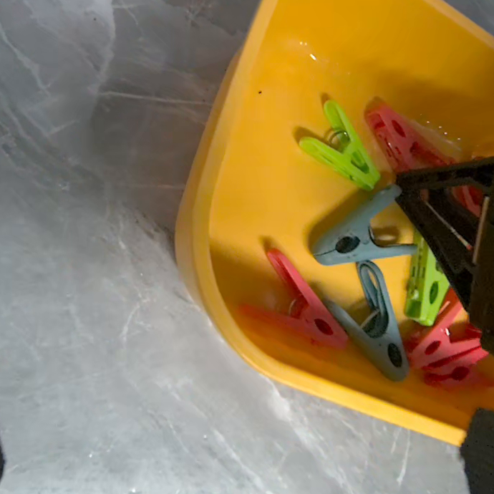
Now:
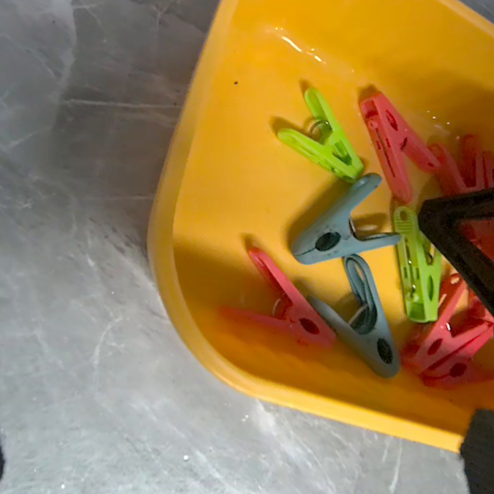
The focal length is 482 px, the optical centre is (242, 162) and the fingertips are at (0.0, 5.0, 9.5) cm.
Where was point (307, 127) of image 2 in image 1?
[327, 137]
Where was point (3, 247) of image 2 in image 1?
[42, 225]
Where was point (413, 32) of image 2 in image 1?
[428, 49]
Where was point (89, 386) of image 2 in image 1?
[117, 362]
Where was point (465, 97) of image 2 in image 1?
[475, 113]
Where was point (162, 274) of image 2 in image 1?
[190, 262]
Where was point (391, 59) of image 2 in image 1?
[407, 75]
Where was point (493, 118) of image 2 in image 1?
out of view
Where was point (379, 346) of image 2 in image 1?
[389, 350]
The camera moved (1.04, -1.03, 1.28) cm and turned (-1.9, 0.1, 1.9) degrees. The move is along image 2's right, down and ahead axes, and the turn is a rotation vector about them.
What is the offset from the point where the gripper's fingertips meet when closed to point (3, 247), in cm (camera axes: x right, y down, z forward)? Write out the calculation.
In image 1: (42, 225)
Lens distortion: small
Without the rotation = (42, 225) rotated by (1.9, -0.1, -1.9) degrees = (44, 215)
Shift in x = 44 - 3 = 41 px
Pixels from centre = 44 - 242 = -198 px
Depth = (focal length * move right - pixels from centre * move ahead) / shift = (482 * 1.04 - (-198) * 1.28) / 41 = (501.28 - (-253.44)) / 41 = 754.72 / 41 = 18.4 cm
Right of the camera ≈ -9.1 cm
Down from the camera ≈ 3.0 cm
From the fingertips = (right, down, depth) - fingertips = (-9.1, 3.0, 18.4) - (0.0, 5.0, 9.5) = (-9.1, -2.0, 8.9) cm
Would closing now pinch that exact spot? no
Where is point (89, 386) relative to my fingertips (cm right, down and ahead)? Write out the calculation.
In image 1: (117, 362)
Lens distortion: small
Without the rotation = (117, 362) rotated by (1.9, -0.1, -1.9) degrees = (124, 348)
Shift in y = 348 - 386 = -38 px
Pixels from centre = 348 - 162 = 186 px
Depth = (focal length * move down - pixels from centre * move ahead) / shift = (482 * (-1.03) - 186 * 1.28) / (-38) = (-496.46 - 238.08) / (-38) = -734.54 / (-38) = 19.3 cm
Right of the camera ≈ -6.1 cm
Down from the camera ≈ 8.4 cm
From the fingertips = (right, down, depth) - fingertips = (-6.1, 8.4, 19.3) - (0.0, 5.0, 9.5) = (-6.1, 3.4, 9.8) cm
Would closing now pinch that exact spot? no
